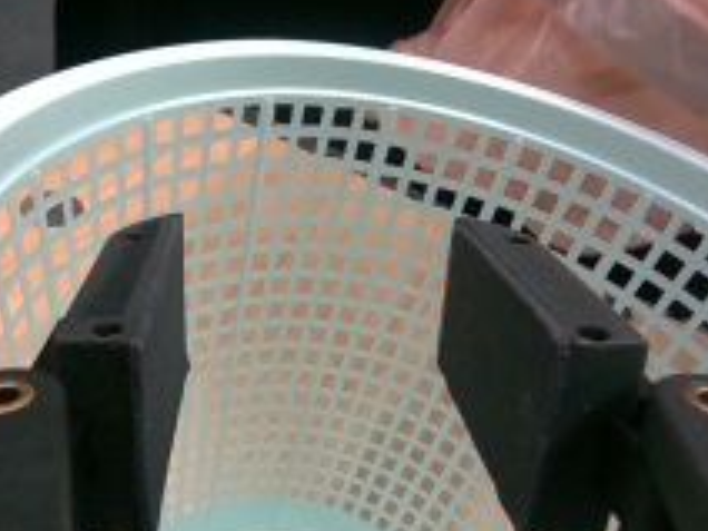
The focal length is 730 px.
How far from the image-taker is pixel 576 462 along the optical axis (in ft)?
0.270

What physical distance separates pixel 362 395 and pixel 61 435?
23.3 centimetres

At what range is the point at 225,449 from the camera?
0.938 ft

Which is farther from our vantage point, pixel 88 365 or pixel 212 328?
pixel 212 328

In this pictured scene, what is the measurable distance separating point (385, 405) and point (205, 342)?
0.075 m

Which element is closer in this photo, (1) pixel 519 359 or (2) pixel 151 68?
(1) pixel 519 359

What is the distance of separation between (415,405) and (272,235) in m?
0.087

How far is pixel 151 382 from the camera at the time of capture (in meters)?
0.077

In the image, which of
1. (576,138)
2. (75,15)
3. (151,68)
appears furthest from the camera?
(75,15)

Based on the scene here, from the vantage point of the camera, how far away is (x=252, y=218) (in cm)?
25.2

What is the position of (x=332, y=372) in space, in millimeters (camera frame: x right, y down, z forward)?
(-9, 42, 285)

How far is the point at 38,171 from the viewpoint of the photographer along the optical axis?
174 millimetres

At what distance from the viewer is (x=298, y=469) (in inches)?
11.96

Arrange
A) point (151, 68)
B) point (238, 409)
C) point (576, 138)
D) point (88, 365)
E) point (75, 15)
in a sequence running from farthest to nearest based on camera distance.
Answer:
point (75, 15), point (238, 409), point (576, 138), point (151, 68), point (88, 365)

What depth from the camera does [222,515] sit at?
0.288 m

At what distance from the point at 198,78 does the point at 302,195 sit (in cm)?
5.6

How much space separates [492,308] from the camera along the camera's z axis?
0.097 m

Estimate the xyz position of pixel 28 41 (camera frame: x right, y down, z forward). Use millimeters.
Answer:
(-1048, -723, 2201)

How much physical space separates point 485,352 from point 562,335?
0.068 feet

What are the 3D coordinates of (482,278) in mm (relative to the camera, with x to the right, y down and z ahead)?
(17, 2, 100)

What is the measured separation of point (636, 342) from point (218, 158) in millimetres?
182

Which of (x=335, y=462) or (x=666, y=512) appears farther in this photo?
(x=335, y=462)

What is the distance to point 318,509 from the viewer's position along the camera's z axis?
299 millimetres
